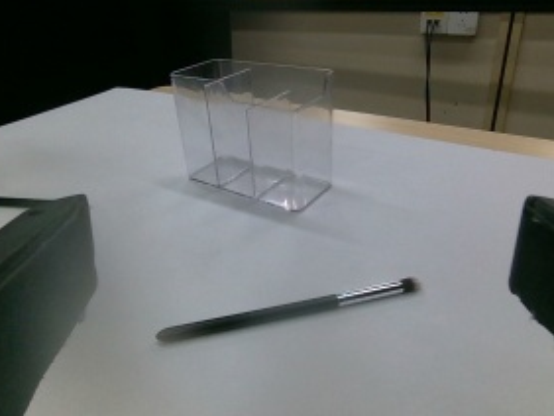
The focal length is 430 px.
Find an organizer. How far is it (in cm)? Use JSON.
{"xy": [252, 106], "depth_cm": 31.7}
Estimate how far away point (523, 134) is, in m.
1.37
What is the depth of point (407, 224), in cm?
31.2
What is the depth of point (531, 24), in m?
1.24
